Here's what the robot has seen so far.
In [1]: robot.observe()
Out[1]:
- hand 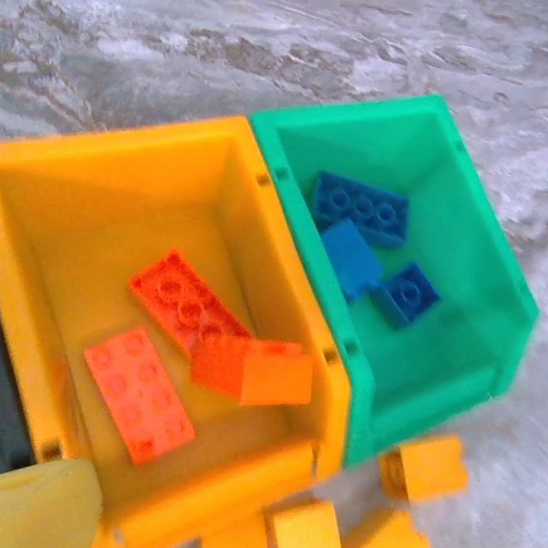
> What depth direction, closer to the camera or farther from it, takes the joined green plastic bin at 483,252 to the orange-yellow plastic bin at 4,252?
closer
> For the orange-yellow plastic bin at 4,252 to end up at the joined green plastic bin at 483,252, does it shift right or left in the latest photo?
right
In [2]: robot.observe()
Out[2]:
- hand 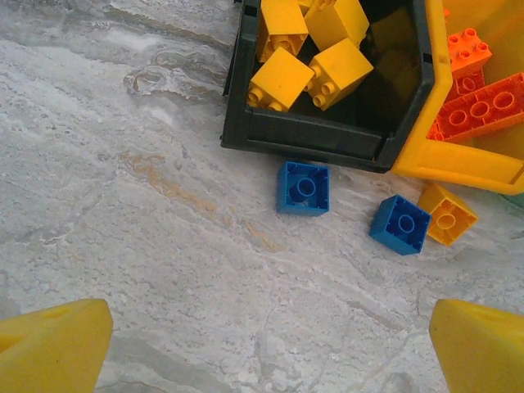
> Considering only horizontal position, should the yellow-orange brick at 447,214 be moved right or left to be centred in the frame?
left
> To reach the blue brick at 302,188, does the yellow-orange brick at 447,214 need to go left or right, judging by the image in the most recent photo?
left
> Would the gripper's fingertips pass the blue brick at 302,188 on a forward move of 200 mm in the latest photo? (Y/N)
Y
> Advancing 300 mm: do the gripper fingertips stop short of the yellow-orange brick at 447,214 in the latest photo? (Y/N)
N
